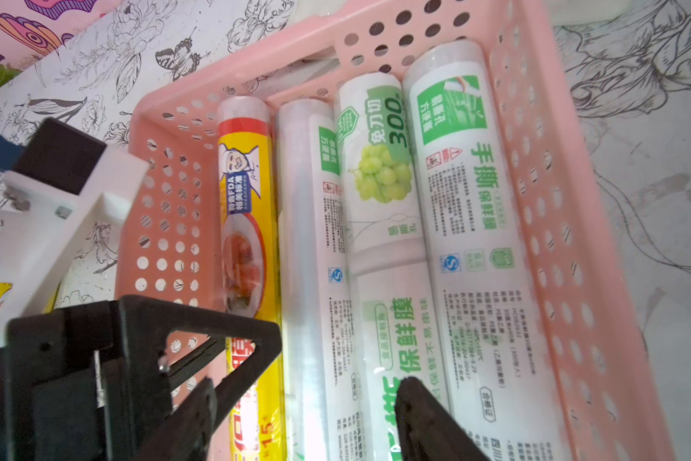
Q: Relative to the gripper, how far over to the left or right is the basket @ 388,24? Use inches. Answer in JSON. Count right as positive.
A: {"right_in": 1.7}
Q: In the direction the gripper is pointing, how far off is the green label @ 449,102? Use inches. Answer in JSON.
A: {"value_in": 4.3}
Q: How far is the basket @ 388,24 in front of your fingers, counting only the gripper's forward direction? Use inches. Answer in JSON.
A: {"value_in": 5.1}
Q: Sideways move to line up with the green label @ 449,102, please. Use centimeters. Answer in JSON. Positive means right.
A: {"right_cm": 7.8}
